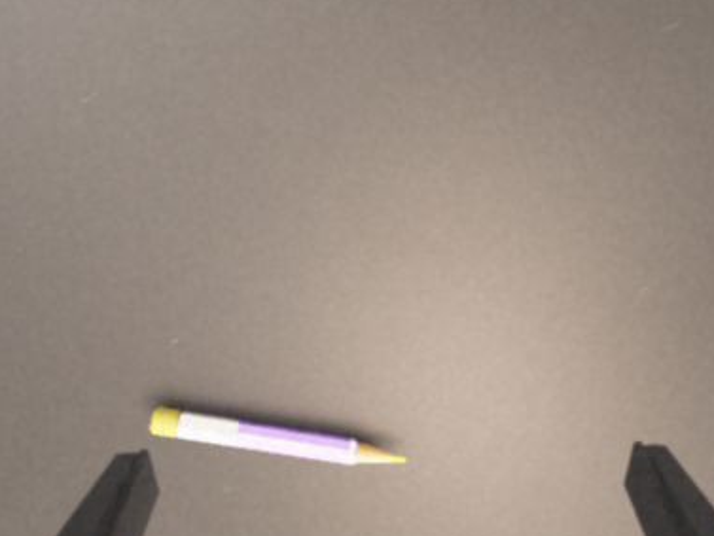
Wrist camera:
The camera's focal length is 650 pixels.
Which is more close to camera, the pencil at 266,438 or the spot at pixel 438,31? the spot at pixel 438,31
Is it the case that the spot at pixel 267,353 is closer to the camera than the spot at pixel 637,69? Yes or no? no
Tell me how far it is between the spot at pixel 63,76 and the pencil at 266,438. 14.0 centimetres
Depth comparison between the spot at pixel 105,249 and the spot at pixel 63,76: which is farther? the spot at pixel 105,249
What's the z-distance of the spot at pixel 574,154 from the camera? 19.3 centimetres
